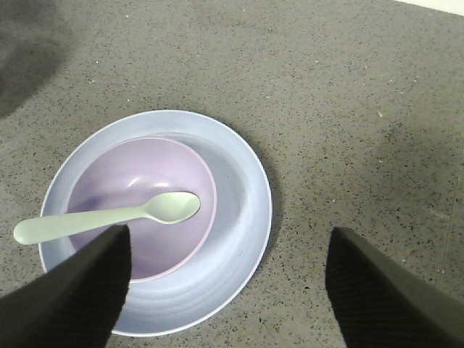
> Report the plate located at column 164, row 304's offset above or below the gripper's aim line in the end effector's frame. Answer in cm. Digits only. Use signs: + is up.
-16.6
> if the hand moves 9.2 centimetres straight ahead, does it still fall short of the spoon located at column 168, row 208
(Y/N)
Y
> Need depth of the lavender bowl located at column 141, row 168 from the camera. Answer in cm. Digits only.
36.9
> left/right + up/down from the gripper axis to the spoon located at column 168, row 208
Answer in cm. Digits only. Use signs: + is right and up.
-6.0, -9.6
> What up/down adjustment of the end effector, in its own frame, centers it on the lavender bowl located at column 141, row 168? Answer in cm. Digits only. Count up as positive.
-6.8
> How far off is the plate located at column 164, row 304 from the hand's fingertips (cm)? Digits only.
23.5
